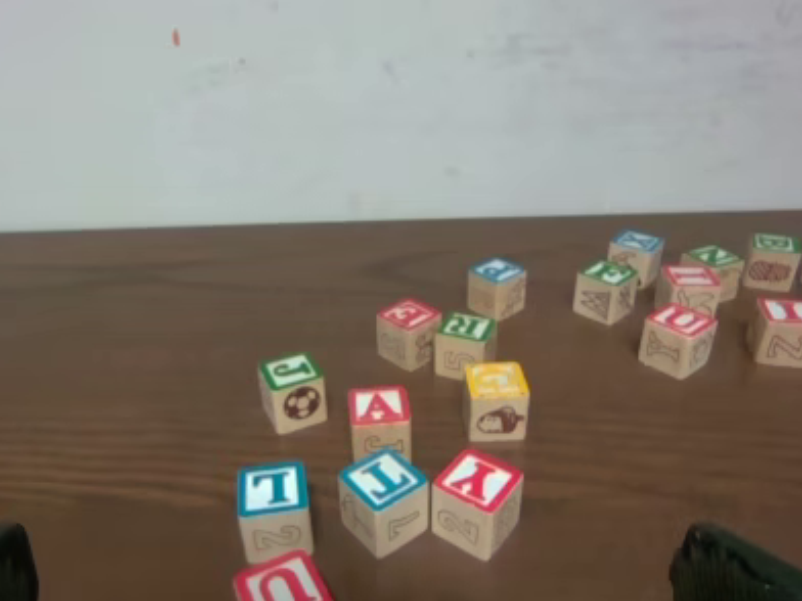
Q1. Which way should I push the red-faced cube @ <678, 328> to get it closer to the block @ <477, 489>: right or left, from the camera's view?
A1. left

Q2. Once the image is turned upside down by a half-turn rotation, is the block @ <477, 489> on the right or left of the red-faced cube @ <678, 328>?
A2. right

